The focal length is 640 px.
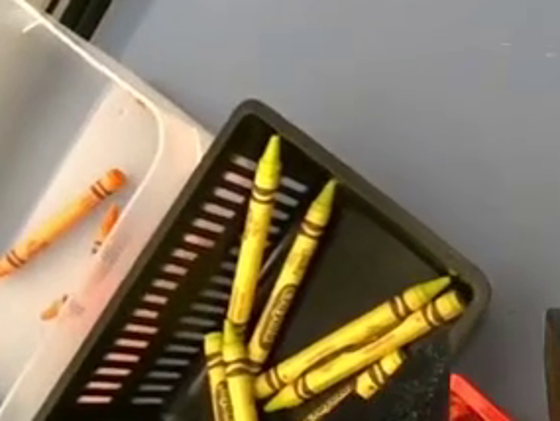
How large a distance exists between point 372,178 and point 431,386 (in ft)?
0.621

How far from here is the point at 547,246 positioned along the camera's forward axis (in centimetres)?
21.2

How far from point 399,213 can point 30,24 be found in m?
0.198

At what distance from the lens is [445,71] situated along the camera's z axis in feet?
0.809

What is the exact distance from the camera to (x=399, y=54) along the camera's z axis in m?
0.259

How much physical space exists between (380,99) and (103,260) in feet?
0.397

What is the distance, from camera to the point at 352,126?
0.873 ft

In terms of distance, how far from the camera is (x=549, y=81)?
0.728ft

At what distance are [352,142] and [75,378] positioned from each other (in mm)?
137

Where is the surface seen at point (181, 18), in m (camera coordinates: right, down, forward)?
(-0.046, -0.093, 0.331)

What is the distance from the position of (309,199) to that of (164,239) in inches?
2.34

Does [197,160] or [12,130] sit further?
[12,130]

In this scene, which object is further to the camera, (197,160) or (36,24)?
(36,24)

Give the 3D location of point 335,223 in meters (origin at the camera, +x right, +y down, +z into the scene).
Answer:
(0.023, 0.005, 0.260)

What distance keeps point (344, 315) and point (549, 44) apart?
0.427 feet

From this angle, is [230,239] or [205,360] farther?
[205,360]

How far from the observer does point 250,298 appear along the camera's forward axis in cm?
25.8

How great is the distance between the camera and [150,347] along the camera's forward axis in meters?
0.263

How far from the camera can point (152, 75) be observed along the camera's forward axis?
0.336 meters

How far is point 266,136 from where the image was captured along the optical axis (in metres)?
0.233

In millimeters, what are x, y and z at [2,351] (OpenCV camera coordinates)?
(-134, 70, 350)

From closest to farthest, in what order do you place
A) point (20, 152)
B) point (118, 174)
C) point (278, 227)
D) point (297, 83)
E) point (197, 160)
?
point (197, 160) < point (278, 227) < point (297, 83) < point (118, 174) < point (20, 152)

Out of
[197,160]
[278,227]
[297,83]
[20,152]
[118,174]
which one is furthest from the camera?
[20,152]
